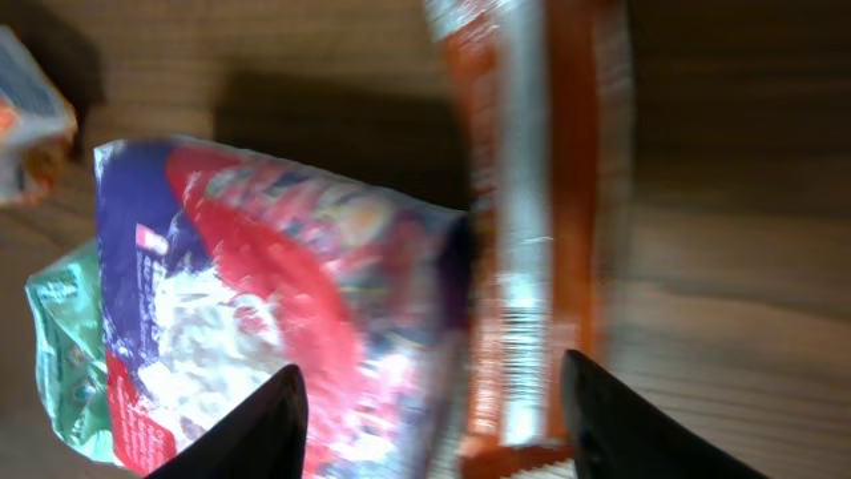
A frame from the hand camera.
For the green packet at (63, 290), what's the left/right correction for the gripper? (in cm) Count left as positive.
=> 13.6
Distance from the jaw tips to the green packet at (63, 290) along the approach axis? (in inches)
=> 2.6
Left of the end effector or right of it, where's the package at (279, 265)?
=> left
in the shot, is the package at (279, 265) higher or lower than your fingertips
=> higher
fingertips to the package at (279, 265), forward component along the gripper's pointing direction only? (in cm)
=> 2.5
